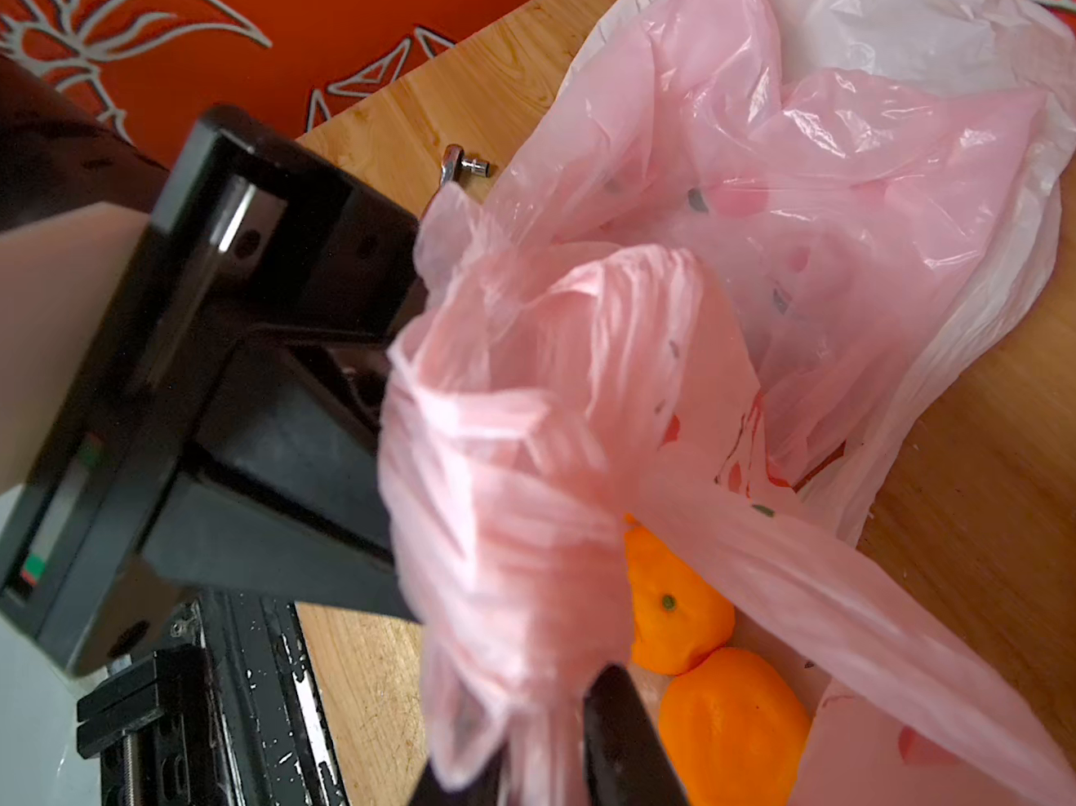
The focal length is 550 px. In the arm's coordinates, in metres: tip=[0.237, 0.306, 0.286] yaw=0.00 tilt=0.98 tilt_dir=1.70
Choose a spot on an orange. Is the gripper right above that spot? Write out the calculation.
Orange: at (734, 718)
Going straight down, the gripper lands at: (549, 670)
Offset right in the picture ~ 0.051 m
Offset up in the picture ~ -0.016 m
Picture right, in the arm's axes = (cos(yaw), sin(yaw)) = (cos(0.00), sin(0.00)) = (1.000, 0.000)
Picture up, in the arm's axes = (-sin(yaw), cos(yaw)) = (0.000, 1.000)
Move = offset right * picture right + offset up * picture up = 0.051 * (1.000, 0.000) + (-0.016) * (0.000, 1.000) = (0.051, -0.016) m
Target = tip + move = (0.237, 0.306) + (0.051, -0.016) = (0.288, 0.290) m
Length of the move = sqrt(0.051**2 + (-0.016)**2) = 0.053 m
Lined up (within 0.02 m)? 0.053 >= 0.02, so no
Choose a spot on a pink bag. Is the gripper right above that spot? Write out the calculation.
Pink bag: at (734, 214)
Going straight down, the gripper lands at: (549, 670)
Offset right in the picture ~ 0.100 m
Offset up in the picture ~ 0.301 m
Picture right, in the arm's axes = (cos(yaw), sin(yaw)) = (cos(0.00), sin(0.00)) = (1.000, 0.000)
Picture up, in the arm's axes = (-sin(yaw), cos(yaw)) = (0.000, 1.000)
Move = offset right * picture right + offset up * picture up = 0.100 * (1.000, 0.000) + 0.301 * (0.000, 1.000) = (0.100, 0.301) m
Target = tip + move = (0.237, 0.306) + (0.100, 0.301) = (0.337, 0.607) m
Length of the move = sqrt(0.100**2 + 0.301**2) = 0.317 m
Lined up (within 0.02 m)? 0.317 >= 0.02, so no
